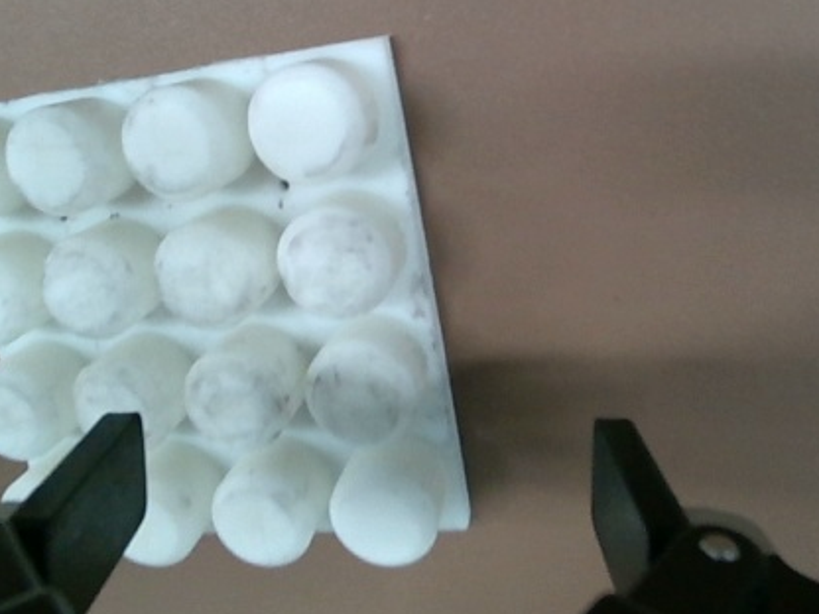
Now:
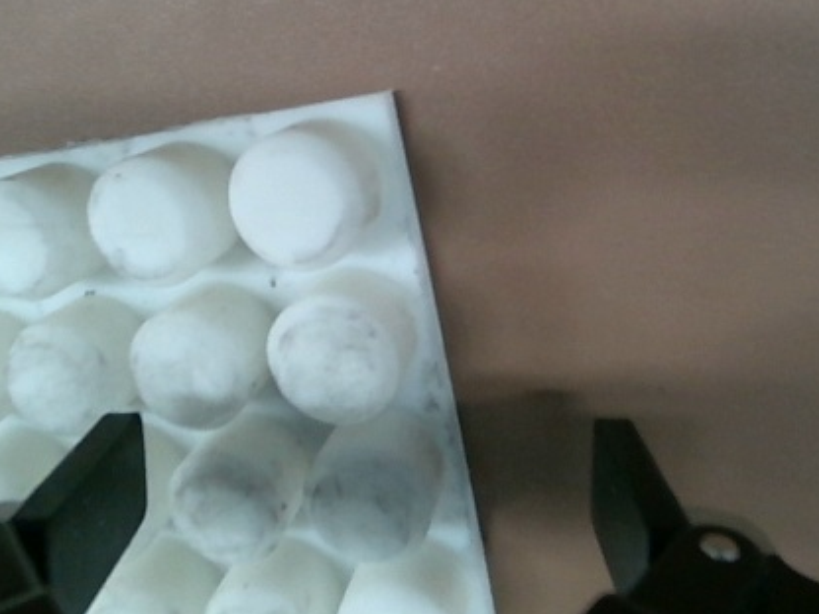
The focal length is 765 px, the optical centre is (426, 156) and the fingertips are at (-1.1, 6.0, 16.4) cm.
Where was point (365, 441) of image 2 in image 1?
[361, 335]
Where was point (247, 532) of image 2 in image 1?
[254, 420]
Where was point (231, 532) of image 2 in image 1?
[240, 420]
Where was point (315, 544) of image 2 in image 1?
[313, 441]
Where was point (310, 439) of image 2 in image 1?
[310, 346]
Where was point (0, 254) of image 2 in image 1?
[42, 172]
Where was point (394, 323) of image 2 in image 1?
[388, 234]
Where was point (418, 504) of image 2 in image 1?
[405, 393]
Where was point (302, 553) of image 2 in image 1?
[301, 451]
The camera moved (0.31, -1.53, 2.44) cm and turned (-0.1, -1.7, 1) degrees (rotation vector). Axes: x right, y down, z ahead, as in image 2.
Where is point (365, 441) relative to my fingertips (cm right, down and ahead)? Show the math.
In image 1: (361, 335)
Lens distortion: small
With the camera's turn undone = (361, 335) rotated by (0.1, 1.7, -1) degrees = (387, 334)
Shift in y = 334 − 441 = -107 px
Pixels from centre = 334 − 156 = 178 px
Depth = (focal length × move down − pixels from centre × move ahead) / shift = (765 × (-1.53) − 178 × 2.44) / (-107) = (-1170.45 − 434.32) / (-107) = -1604.77 / (-107) = 15.0 cm
Right of the camera = (x − centre x) × depth / focal length = (365 − 426) × 15.0 / 765 = -1.2 cm
Down from the camera = (y − centre y) × depth / focal length = (441 − 156) × 15.0 / 765 = 5.6 cm
From the fingertips = (right, down, depth) − fingertips = (-1.2, 5.6, 15.0) − (-1.1, 6.0, 16.4) = (-0.1, -0.4, -1.4) cm
Between the fingers? yes
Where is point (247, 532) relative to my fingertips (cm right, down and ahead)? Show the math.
In image 1: (254, 420)
Lens distortion: small
With the camera's turn undone = (254, 420) rotated by (0.1, 1.7, -1) degrees = (282, 420)
Shift in y = 420 − 532 = -112 px
Pixels from centre = 420 − 156 = 264 px
Depth = (focal length × move down − pixels from centre × move ahead) / shift = (765 × (-1.53) − 264 × 2.44) / (-112) = (-1170.45 − 644.16) / (-112) = -1814.61 / (-112) = 16.2 cm
Right of the camera = (x − centre x) × depth / focal length = (247 − 426) × 16.2 / 765 = -3.8 cm
Down from the camera = (y − centre y) × depth / focal length = (532 − 156) × 16.2 / 765 = 8.0 cm
From the fingertips = (right, down, depth) − fingertips = (-3.8, 8.0, 16.2) − (-1.1, 6.0, 16.4) = (-2.7, 2.0, -0.2) cm
Between the fingers? no
